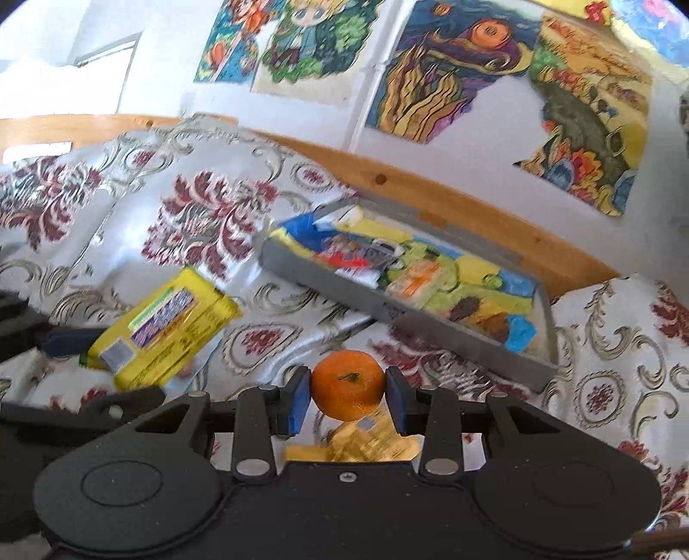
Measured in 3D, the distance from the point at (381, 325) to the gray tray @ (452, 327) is 0.074 m.
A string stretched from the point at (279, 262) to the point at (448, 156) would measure 0.387 m.
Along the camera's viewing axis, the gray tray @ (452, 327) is 0.298 m out.
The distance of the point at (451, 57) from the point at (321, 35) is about 0.292 m.
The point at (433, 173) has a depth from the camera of 0.560 m.
